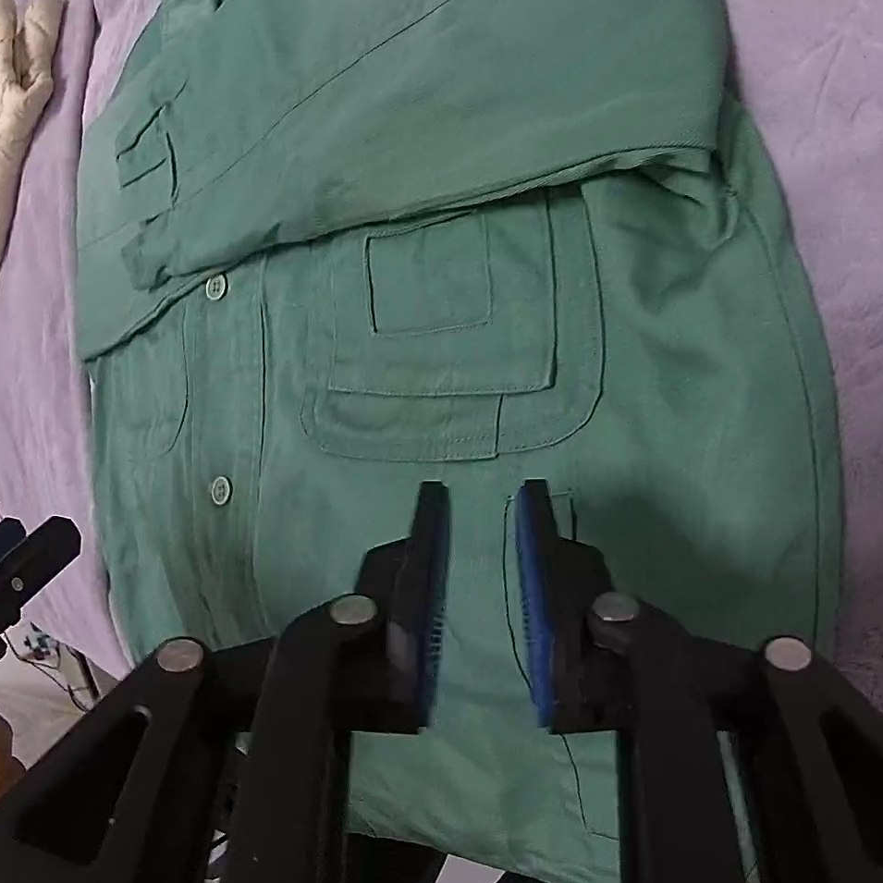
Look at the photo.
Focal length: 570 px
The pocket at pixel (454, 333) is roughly 8.4 cm across.
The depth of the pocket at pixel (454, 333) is 18.9 cm.
